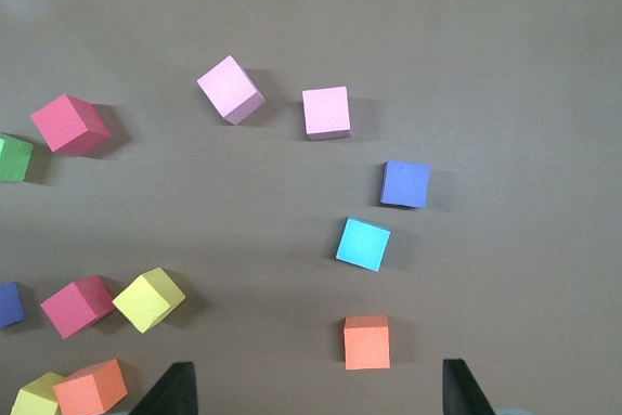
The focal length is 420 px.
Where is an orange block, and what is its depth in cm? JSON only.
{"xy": [366, 340], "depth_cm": 58.2}
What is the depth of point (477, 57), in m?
0.620
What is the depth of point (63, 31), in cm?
63.4
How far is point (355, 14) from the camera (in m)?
0.622
